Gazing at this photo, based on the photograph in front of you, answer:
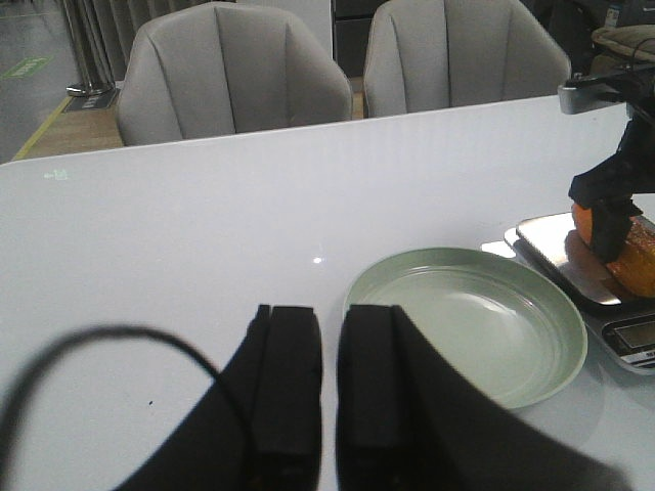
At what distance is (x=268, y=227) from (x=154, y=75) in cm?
59.0

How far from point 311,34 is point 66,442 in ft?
3.140

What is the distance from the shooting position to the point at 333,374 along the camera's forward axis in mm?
411

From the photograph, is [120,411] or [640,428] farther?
[120,411]

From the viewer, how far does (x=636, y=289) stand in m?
0.415

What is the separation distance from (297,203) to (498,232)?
0.846ft

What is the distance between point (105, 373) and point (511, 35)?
111.7cm

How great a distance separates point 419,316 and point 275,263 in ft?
0.574

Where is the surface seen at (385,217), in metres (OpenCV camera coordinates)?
(0.071, -0.007, 0.626)

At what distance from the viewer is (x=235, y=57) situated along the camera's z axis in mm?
1119

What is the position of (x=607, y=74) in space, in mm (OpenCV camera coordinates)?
(219, -117, 398)

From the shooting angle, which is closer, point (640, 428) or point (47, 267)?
point (640, 428)

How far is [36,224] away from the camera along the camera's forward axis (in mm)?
659

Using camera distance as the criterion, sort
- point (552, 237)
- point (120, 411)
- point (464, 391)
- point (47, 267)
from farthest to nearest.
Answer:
1. point (47, 267)
2. point (552, 237)
3. point (120, 411)
4. point (464, 391)

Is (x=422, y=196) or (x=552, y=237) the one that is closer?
(x=552, y=237)

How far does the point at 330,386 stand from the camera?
402mm

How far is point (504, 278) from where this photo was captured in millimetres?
484

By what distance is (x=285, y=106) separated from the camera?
114.0cm

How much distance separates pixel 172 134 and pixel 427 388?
3.520 ft

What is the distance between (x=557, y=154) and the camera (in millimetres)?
750

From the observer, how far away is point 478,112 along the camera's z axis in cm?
93.3

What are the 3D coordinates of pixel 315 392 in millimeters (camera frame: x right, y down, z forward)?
(-2, 29, 85)

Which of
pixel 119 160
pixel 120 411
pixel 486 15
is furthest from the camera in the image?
pixel 486 15
